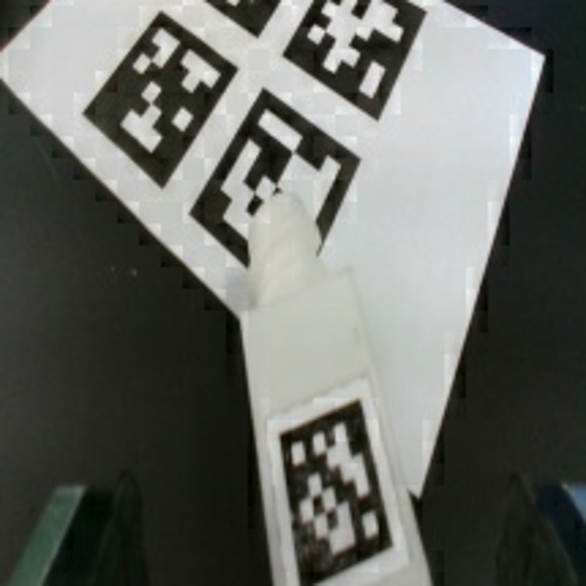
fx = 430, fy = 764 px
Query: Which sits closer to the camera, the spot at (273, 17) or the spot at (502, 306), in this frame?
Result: The spot at (502, 306)
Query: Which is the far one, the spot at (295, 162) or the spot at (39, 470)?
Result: The spot at (295, 162)
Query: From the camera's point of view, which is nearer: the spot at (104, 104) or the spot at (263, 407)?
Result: The spot at (263, 407)
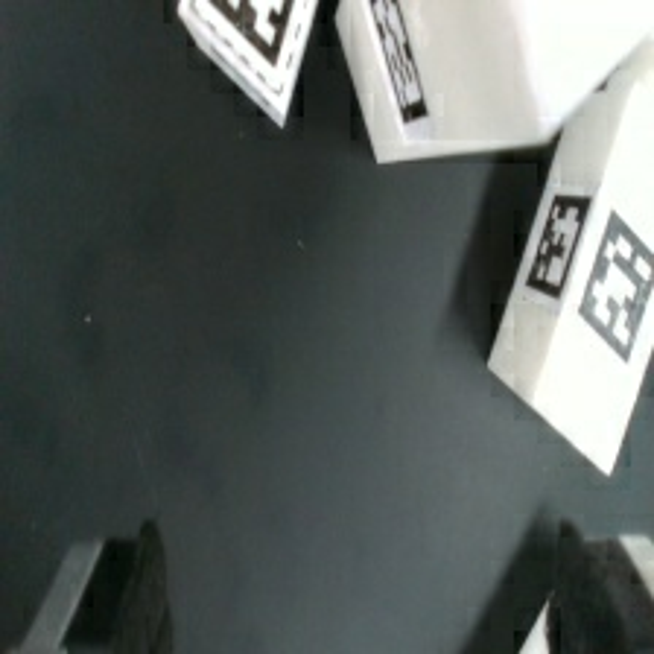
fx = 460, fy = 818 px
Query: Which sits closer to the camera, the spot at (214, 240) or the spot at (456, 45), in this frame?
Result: The spot at (456, 45)
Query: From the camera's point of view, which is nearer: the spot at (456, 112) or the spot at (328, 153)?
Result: The spot at (456, 112)
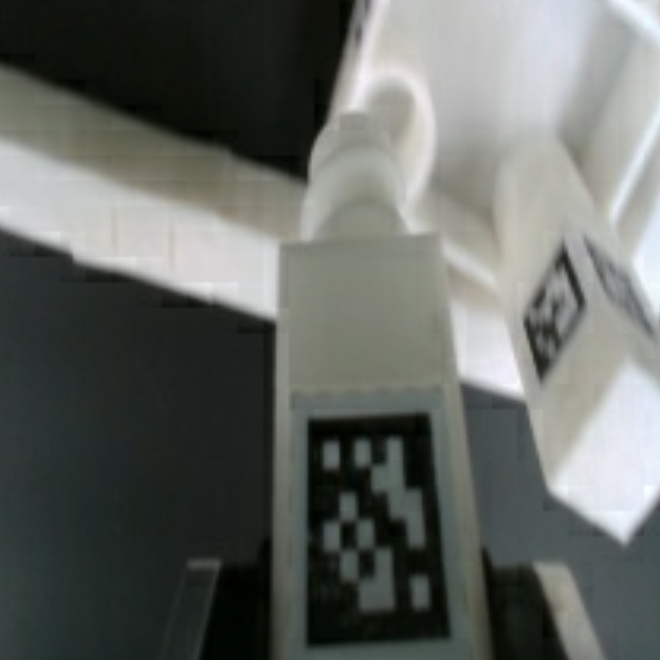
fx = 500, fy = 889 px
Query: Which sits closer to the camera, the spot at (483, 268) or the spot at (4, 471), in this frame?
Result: The spot at (483, 268)
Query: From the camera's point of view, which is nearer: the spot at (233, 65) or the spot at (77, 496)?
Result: The spot at (233, 65)
